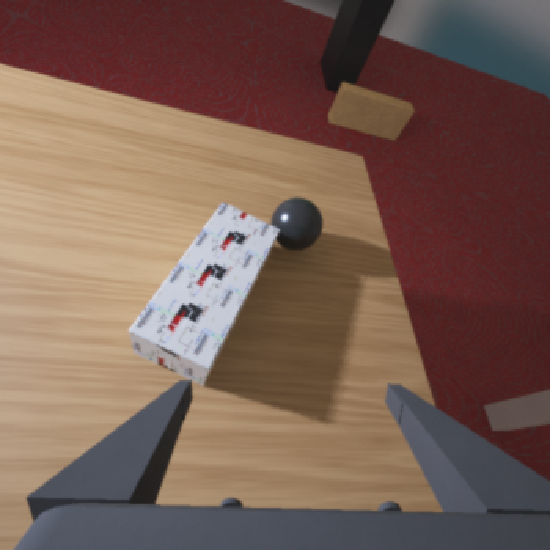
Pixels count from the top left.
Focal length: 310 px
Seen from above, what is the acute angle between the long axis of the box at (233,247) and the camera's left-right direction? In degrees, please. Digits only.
70
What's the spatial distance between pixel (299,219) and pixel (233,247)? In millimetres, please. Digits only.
93
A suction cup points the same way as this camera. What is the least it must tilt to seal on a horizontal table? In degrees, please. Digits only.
39
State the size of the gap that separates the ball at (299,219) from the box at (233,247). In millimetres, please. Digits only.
12
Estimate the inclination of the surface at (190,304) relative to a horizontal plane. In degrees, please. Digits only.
0
